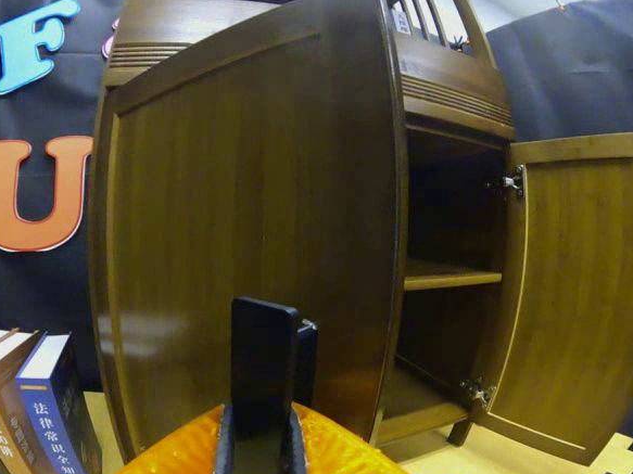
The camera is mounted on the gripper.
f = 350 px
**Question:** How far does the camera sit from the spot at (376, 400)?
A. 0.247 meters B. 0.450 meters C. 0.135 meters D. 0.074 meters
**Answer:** C. 0.135 meters

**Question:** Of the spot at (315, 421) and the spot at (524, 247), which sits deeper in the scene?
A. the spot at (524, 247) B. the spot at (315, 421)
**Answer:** A. the spot at (524, 247)

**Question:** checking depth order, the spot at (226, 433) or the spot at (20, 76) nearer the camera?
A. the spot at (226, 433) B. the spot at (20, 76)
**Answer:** A. the spot at (226, 433)

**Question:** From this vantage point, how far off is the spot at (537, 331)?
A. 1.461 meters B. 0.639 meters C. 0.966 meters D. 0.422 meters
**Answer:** D. 0.422 meters

